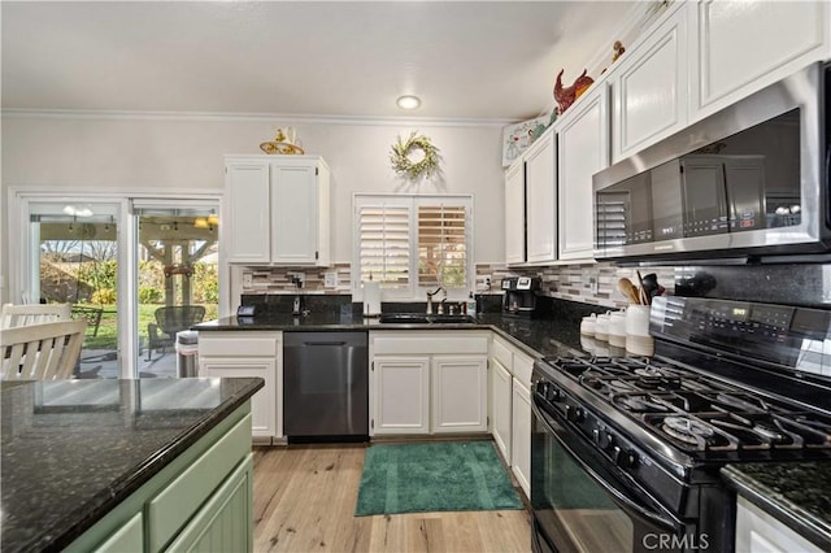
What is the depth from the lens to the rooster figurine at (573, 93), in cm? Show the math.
Edge pixels: (590, 76), (557, 110)
True size across the view ≈ 27.7 cm
Size in pixels = √((590 - 557)² + (110 - 76)²) = 47 px
Focal length ≈ 370 px
Depth = focal length × true size / size in pixels = 370 × 27.7 / 47 = 218.1 cm
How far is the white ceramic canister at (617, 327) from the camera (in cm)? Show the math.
Edge pixels: (617, 311), (617, 347)
True size across the view ≈ 17.1 cm
Size in pixels = 347 - 311 = 36 px
Depth = focal length × true size / size in pixels = 370 × 17.1 / 36 = 175.8 cm
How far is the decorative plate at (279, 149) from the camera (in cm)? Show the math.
Edge pixels: (259, 148), (303, 149)
True size across the view ≈ 34.6 cm
Size in pixels = √((303 - 259)² + (149 - 148)²) = 44 px
Depth = focal length × true size / size in pixels = 370 × 34.6 / 44 = 291.0 cm
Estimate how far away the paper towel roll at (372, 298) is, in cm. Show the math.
Edge pixels: (371, 280), (371, 317)
True size across the view ≈ 31.9 cm
Size in pixels = 317 - 280 = 37 px
Depth = focal length × true size / size in pixels = 370 × 31.9 / 37 = 319.0 cm
